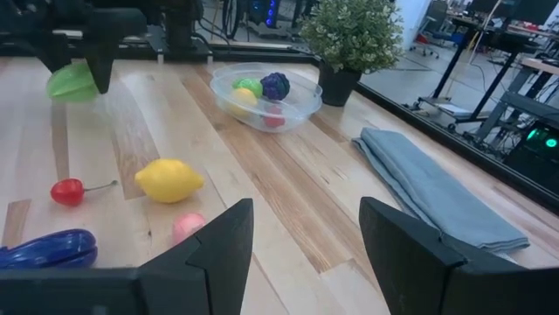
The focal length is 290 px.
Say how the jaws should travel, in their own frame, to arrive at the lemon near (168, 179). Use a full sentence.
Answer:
The TCP reaches the lemon near (168, 179) after a tool-frame translation of 0.115 m to the left, 0.054 m down and 0.143 m forward.
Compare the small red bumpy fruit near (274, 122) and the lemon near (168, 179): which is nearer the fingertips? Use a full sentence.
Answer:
Of the small red bumpy fruit near (274, 122) and the lemon near (168, 179), the one closer to the gripper's fingertips is the lemon.
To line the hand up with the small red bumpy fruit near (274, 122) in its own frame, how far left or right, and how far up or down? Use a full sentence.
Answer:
To line the gripper up with the small red bumpy fruit near (274, 122) in its own frame, it should move 0.021 m to the left and 0.041 m down.
